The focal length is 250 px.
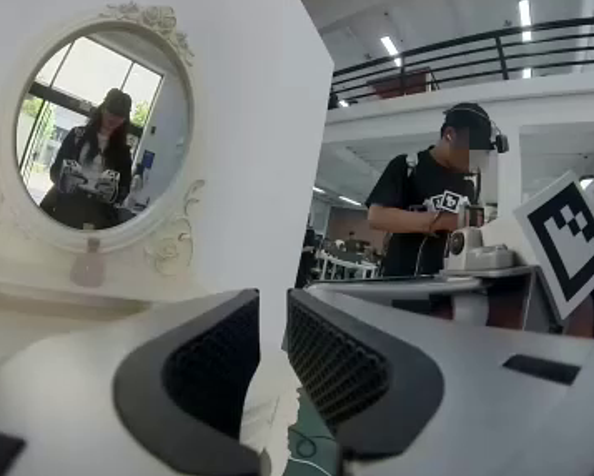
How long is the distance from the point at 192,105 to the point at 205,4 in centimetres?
36.0

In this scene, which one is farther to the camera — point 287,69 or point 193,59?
point 287,69

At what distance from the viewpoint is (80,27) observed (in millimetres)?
331

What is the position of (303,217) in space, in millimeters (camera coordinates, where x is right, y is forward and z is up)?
(31, 1159, 94)

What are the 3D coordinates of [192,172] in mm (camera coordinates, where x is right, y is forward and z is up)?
(-306, 674, 181)

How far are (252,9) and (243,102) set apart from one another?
0.397 m

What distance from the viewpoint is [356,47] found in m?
4.436

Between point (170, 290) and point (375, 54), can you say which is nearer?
point (170, 290)

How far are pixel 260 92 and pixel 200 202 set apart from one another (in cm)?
46.5

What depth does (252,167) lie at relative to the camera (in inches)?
33.59

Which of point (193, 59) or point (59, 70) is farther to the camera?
point (193, 59)

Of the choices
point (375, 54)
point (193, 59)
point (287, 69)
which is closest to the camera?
point (193, 59)

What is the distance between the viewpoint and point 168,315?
89mm

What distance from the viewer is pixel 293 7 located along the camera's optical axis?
0.842m

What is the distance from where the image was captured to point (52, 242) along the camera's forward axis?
1.465ft

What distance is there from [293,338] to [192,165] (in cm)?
67.6

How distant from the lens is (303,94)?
100.4 centimetres

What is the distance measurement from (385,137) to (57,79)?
3.200 m

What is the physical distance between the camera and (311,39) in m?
0.982

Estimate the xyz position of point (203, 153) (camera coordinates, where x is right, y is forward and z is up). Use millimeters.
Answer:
(-281, 689, 243)

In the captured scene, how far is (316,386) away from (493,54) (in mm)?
3868

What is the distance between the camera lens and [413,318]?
0.289ft

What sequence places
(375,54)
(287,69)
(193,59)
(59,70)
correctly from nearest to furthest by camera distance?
(59,70) < (193,59) < (287,69) < (375,54)
